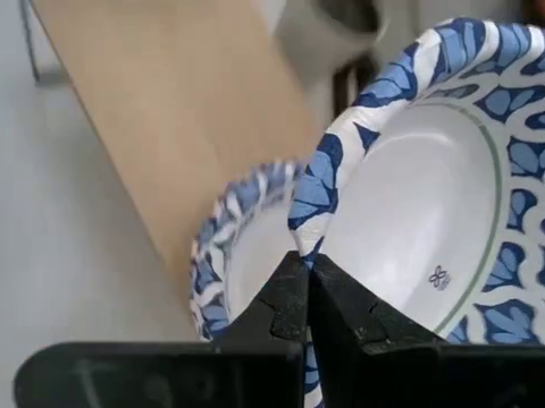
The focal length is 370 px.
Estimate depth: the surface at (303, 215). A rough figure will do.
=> Around 4 inches.
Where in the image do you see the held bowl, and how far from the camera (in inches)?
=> (450, 193), 7 inches
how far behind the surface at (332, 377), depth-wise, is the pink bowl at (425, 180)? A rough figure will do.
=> Not visible.
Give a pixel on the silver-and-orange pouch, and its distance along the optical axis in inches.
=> No silver-and-orange pouch visible.
